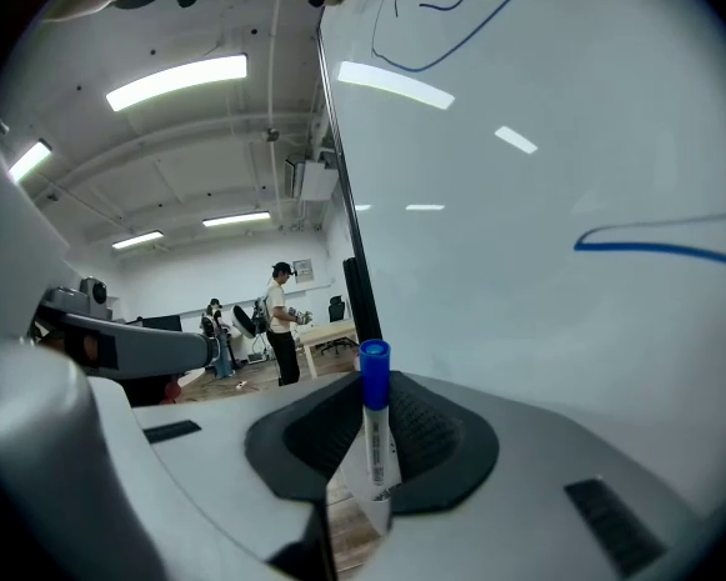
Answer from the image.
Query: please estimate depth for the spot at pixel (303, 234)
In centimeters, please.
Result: Close to 436.6 centimeters.
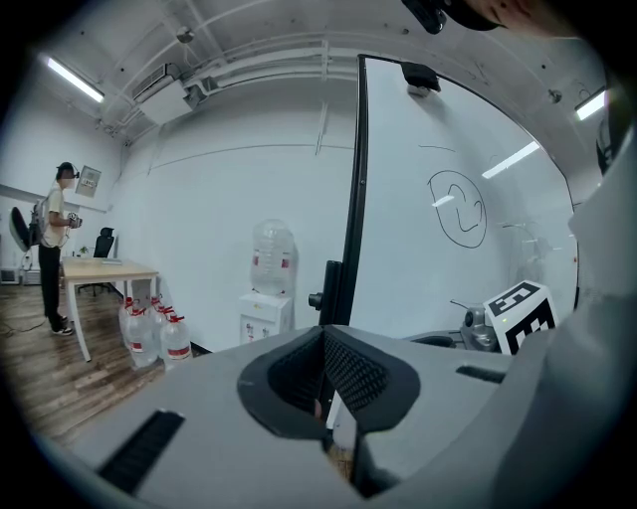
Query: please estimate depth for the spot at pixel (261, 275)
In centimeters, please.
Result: Close to 95.3 centimeters.
